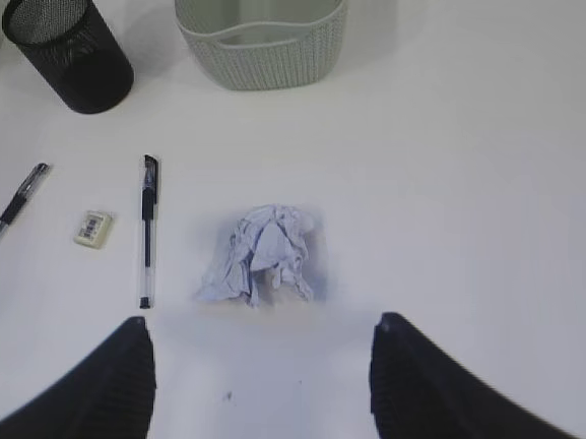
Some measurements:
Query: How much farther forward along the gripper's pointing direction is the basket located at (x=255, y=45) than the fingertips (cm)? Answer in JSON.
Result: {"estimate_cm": 34.3}
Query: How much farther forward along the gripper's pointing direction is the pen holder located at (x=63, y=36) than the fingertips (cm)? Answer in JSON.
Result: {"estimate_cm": 35.9}
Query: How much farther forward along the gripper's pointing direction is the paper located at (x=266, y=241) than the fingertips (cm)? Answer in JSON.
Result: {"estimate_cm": 24.7}
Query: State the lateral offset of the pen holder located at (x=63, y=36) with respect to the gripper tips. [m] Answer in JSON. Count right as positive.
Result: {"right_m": -0.158}
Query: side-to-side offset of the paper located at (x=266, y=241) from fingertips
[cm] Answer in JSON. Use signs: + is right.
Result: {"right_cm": 1.1}
